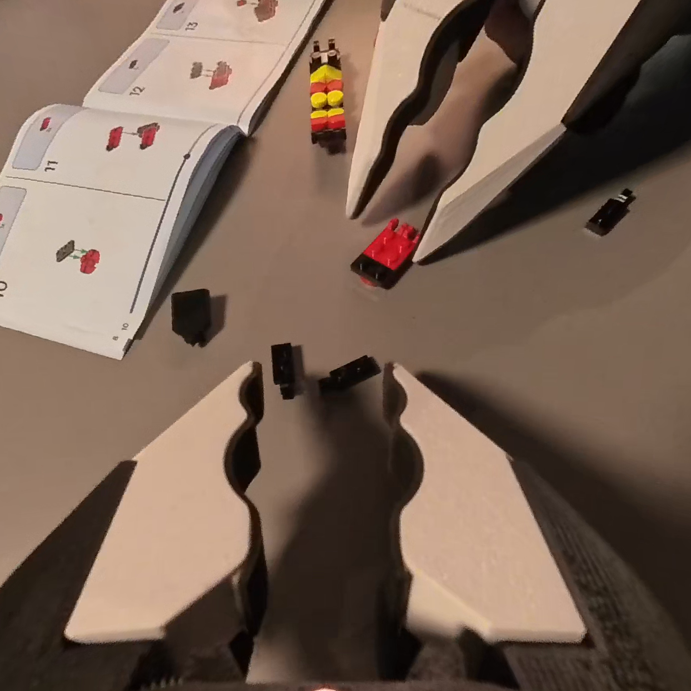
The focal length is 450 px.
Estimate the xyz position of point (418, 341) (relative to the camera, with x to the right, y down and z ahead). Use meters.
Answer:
(0.028, 0.001, 0.177)

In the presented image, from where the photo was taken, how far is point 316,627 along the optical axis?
0.126 meters

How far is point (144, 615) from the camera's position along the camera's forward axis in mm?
58

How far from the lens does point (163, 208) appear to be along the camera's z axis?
203mm

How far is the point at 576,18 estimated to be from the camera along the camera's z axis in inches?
6.29

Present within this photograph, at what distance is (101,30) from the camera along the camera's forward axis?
1.017ft

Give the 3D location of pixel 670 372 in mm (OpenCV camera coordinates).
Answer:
(115, 12, 163)

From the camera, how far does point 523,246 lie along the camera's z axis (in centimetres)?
19.7

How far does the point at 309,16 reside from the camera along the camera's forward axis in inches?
11.41

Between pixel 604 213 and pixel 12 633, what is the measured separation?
0.227 meters

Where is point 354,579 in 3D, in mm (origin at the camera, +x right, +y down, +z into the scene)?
(3, 76, 133)

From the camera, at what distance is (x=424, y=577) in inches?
2.57

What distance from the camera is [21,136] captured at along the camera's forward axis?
0.233m
